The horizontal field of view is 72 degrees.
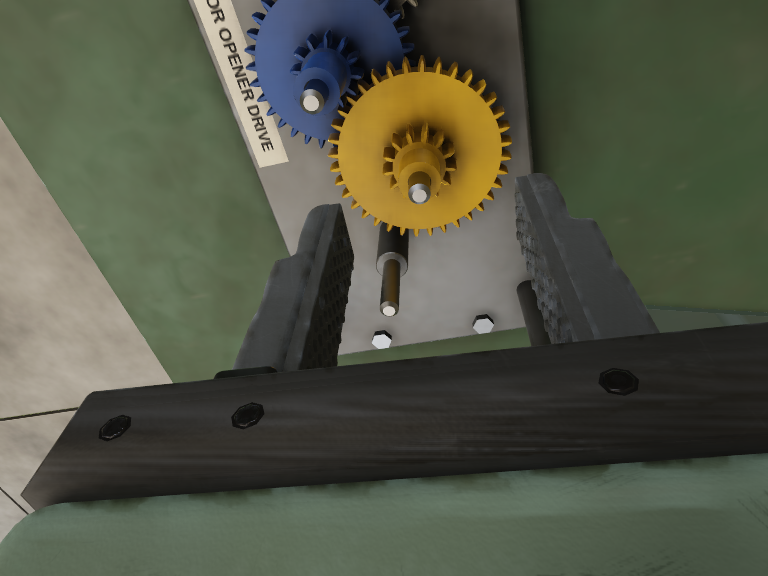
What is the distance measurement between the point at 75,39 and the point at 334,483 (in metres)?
0.255

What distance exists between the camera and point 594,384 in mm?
69

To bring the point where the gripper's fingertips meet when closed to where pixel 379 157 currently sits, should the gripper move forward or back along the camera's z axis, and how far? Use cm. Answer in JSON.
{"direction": "forward", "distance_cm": 5.7}

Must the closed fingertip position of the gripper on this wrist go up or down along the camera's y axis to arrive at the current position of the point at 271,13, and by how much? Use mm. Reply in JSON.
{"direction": "up", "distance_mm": 82}

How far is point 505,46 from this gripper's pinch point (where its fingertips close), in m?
0.107

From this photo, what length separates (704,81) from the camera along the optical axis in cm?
23.6

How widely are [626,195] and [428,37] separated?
0.128 metres

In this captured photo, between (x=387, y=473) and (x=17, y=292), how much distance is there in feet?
5.524

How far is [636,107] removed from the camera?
244 millimetres

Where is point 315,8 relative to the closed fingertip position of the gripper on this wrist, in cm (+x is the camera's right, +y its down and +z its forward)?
(-3.9, -8.3, 3.5)

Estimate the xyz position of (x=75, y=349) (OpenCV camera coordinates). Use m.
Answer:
(-0.895, 0.178, 1.542)

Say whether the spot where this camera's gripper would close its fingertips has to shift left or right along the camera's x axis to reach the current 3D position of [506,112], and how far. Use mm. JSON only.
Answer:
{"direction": "right", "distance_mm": 41}

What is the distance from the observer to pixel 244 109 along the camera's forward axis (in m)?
0.242

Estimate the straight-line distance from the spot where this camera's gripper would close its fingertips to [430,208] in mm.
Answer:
71

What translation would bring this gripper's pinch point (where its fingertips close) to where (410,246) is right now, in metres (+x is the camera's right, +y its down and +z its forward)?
(0.000, -0.001, 0.118)

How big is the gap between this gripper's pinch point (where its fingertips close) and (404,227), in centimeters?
7.6

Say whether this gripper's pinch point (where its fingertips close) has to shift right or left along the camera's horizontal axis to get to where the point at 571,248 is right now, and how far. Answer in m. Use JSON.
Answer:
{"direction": "right", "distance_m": 0.027}

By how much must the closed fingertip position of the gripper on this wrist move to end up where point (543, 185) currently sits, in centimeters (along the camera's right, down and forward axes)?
(2.9, -0.7, -1.9)

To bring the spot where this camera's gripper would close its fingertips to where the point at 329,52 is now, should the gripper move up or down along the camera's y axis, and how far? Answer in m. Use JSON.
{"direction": "up", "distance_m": 0.066}

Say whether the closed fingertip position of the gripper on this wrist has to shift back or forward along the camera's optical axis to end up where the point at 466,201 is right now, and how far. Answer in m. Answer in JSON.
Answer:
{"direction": "forward", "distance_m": 0.067}
